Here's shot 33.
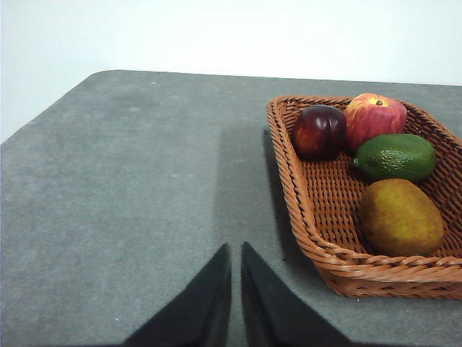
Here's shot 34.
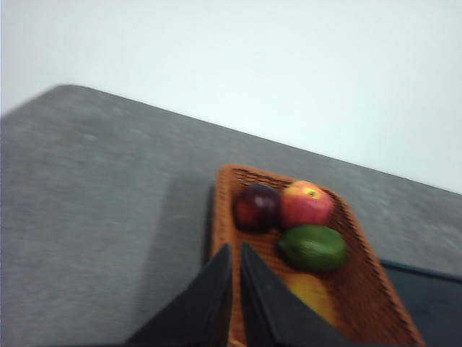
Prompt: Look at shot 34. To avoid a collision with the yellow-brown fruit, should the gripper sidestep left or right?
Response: left

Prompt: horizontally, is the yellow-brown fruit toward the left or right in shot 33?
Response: right

